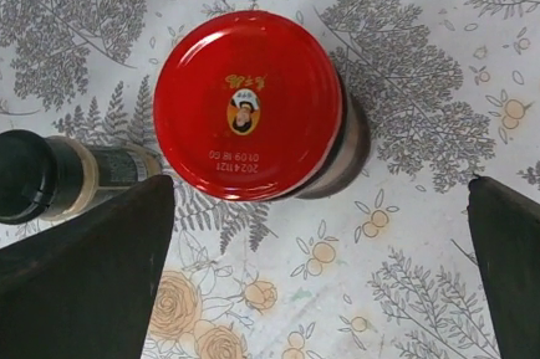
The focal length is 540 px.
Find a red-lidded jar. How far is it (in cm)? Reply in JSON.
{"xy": [256, 112], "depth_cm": 18.0}
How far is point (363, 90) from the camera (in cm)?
31.2
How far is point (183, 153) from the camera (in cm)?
18.2
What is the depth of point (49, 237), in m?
0.097
